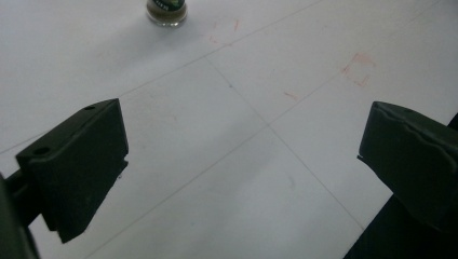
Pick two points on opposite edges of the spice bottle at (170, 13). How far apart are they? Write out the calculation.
True span ≈ 3.7 cm
Edge pixels: (148, 13), (186, 13)
Apparent span = 186 - 148 = 38 px
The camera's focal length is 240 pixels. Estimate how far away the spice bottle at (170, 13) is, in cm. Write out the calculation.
Distance from the camera = focal length · true span / apparent span = 240 · 3.7 / 38 = 23.4 cm
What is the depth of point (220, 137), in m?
0.188
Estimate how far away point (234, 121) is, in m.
0.198
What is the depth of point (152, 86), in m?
0.200
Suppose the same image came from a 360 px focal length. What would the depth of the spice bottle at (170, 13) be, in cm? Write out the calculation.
Distance from the camera = focal length · true span / apparent span = 360 · 3.7 / 38 = 35.1 cm
